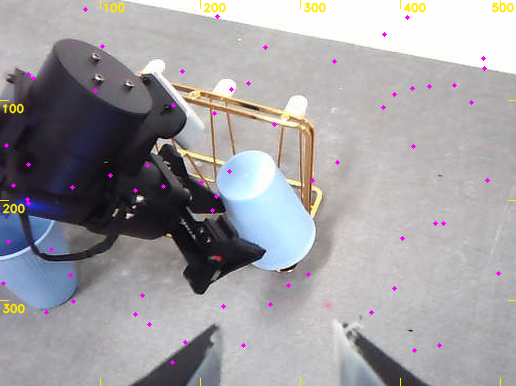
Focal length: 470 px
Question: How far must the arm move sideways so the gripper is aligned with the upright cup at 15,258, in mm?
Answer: 230 to the left

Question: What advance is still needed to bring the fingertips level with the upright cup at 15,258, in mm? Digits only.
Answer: 254

